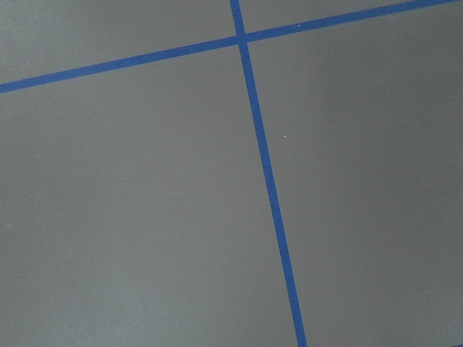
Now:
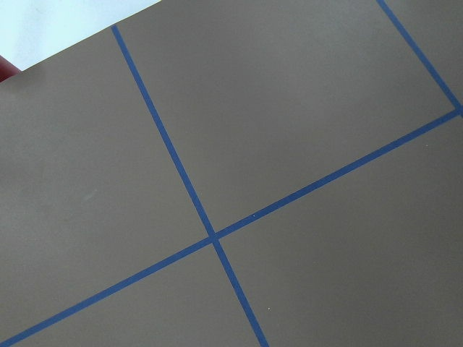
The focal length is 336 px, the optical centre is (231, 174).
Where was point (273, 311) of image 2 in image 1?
[288, 140]
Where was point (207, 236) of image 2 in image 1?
[235, 34]
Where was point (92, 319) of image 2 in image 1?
[73, 94]
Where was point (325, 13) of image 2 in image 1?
out of view
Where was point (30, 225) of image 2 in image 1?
out of view
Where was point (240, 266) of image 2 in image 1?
[265, 81]
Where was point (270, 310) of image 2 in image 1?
[285, 139]
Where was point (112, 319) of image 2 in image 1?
[97, 100]
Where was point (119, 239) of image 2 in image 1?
[124, 8]
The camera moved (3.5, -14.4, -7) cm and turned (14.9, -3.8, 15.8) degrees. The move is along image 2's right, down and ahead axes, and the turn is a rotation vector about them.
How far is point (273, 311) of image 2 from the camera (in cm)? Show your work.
Match in image 1: (288, 140)
Lens distortion: small
Without the rotation = (288, 140) rotated by (-14.9, 3.8, -15.8) degrees = (312, 209)
Parallax in y = 209 - 311 = -102 px
Pixels from centre = 209 - 174 = 35 px
Depth = (focal length * move down - pixels from centre * move ahead) / parallax = (336 * (-14.4) - 35 * (-7)) / (-102) = (-4838.4 - (-245)) / (-102) = -4593.4 / (-102) = 45.0 cm
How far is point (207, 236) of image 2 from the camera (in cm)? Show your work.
Match in image 1: (235, 34)
Lens distortion: small
Without the rotation = (235, 34) rotated by (-14.9, 3.8, -15.8) degrees = (232, 128)
Parallax in y = 128 - 236 = -108 px
Pixels from centre = 128 - 174 = -46 px
Depth = (focal length * move down - pixels from centre * move ahead) / parallax = (336 * (-14.4) - (-46) * (-7)) / (-108) = (-4838.4 - 322) / (-108) = -5160.4 / (-108) = 47.8 cm
